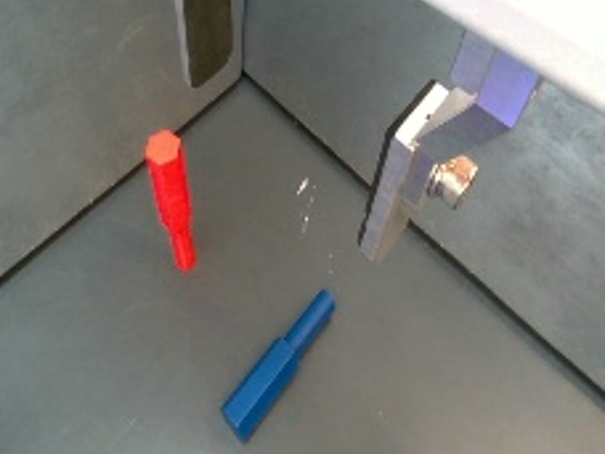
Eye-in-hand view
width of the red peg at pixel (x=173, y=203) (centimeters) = 2.1
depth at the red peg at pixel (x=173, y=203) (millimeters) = 279
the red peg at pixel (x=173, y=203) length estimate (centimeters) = 9.8
